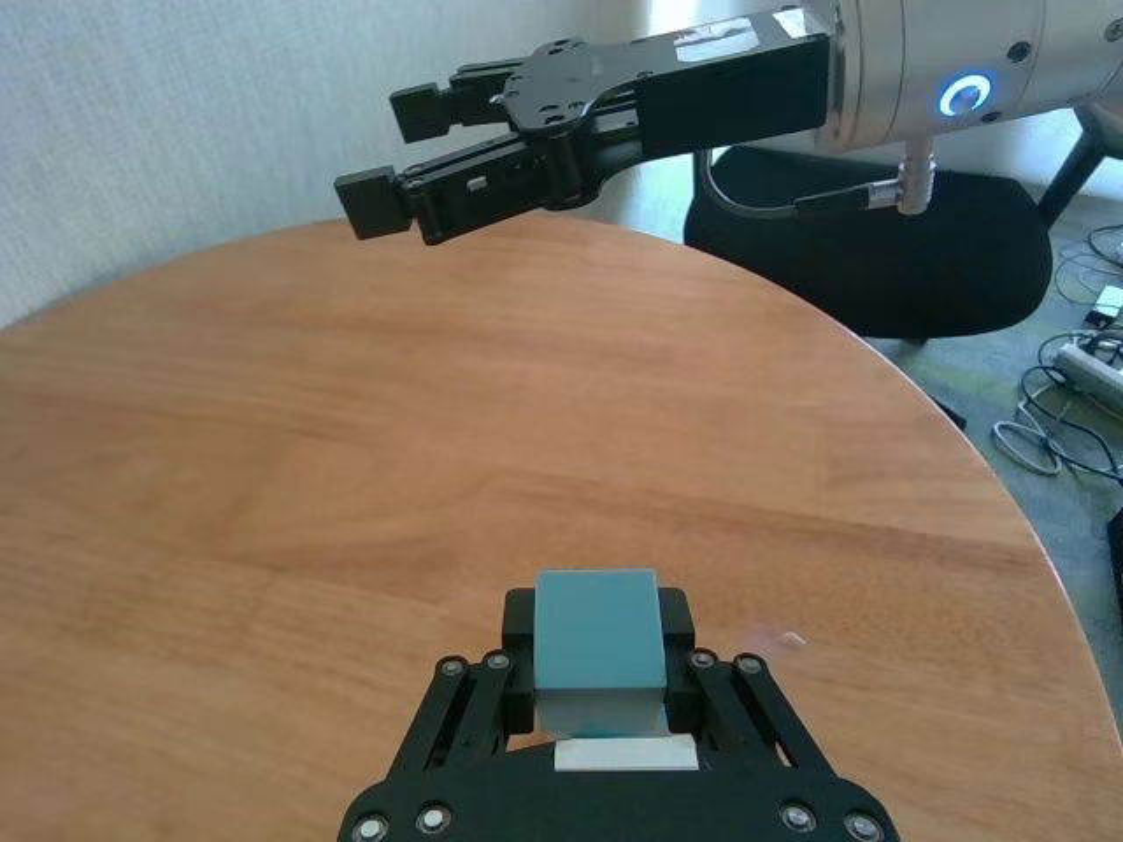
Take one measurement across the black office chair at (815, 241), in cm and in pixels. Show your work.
Physical size ≈ 50.1 cm
Opposite edges: (685, 226), (1049, 269)
Size in the image = sqrt((1049 - 685)^2 + (269 - 226)^2) = 367 px
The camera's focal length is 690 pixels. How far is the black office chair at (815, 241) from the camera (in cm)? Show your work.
Depth = focal length * physical size / size in the image = 690 * 50.1 / 367 = 94.2 cm
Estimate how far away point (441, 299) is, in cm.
42.0
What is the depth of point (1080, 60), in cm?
18.8
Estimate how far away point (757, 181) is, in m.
1.012
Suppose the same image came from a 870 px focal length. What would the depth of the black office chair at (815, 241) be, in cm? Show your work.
Depth = focal length * physical size / size in the image = 870 * 50.1 / 367 = 118.8 cm
